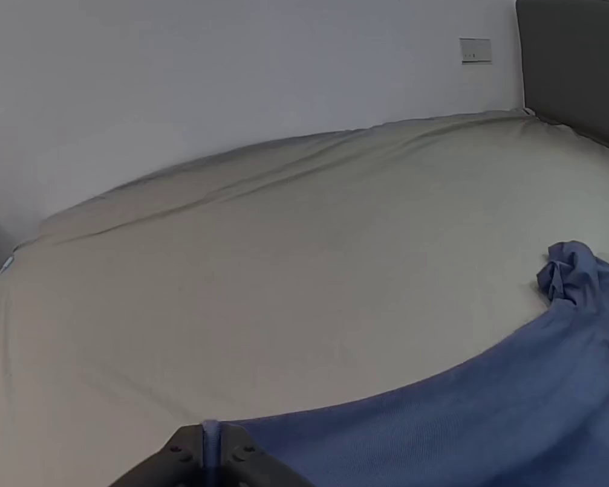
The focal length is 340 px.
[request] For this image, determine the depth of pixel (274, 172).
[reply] Approximately 34.7 inches.
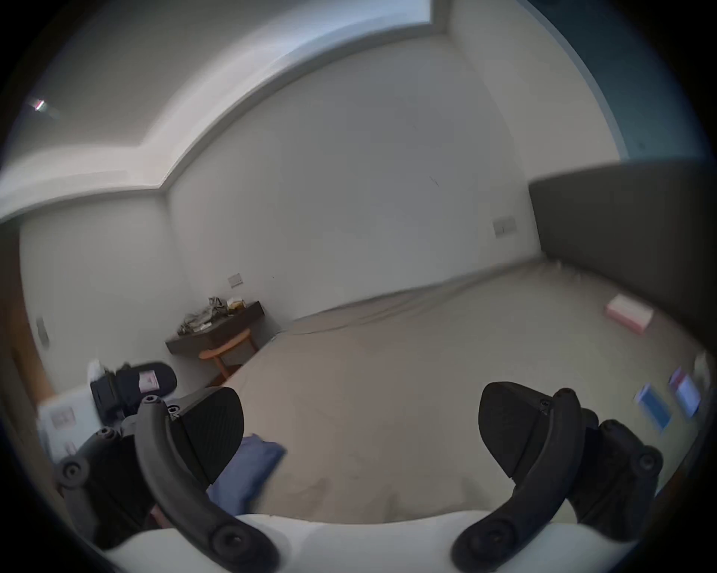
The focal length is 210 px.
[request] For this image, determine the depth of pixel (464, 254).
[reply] Approximately 50.5 inches.
